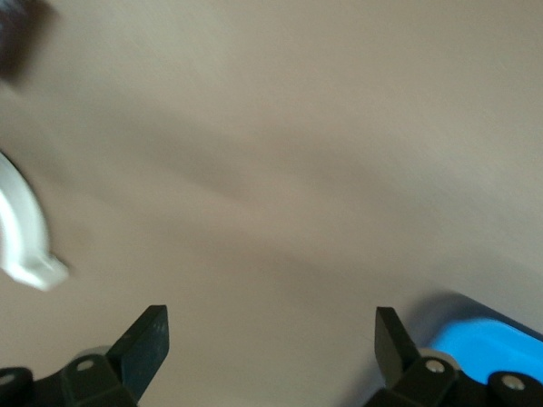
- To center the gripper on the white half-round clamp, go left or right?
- Left.
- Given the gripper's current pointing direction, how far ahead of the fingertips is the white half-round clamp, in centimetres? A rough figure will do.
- 8 cm.
